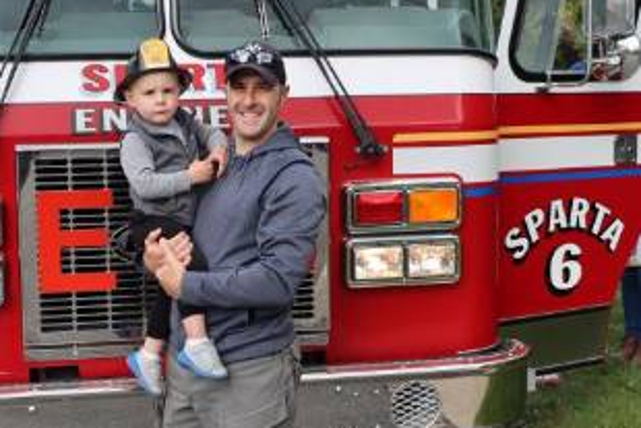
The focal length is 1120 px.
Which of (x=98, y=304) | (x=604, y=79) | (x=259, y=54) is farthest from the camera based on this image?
(x=604, y=79)

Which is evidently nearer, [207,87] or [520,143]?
[207,87]

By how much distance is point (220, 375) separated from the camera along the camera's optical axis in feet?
9.96

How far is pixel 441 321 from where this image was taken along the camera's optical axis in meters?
3.93

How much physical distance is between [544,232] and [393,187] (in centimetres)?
118

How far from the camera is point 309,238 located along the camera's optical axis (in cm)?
301

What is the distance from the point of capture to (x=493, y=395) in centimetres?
380

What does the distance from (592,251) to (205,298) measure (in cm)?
242

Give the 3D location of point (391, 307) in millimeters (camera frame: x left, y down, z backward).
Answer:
(-241, 319, -3875)

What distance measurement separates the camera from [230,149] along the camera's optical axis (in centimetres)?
325

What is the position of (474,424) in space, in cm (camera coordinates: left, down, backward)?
(-50, 70, -376)

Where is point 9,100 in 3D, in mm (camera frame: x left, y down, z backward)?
(976, -358, -3442)

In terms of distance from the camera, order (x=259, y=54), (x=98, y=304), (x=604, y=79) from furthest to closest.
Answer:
(x=604, y=79), (x=98, y=304), (x=259, y=54)

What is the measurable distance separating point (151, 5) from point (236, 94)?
2.79 ft

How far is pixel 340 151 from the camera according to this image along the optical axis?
3.75 metres

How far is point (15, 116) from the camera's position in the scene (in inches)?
135

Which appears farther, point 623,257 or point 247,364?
point 623,257

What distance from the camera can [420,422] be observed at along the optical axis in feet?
12.1

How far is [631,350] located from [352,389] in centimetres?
301

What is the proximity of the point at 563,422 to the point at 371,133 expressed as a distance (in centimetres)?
204

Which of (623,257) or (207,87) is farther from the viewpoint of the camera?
(623,257)

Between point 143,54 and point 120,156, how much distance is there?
1.05 feet

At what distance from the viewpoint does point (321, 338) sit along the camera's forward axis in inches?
147
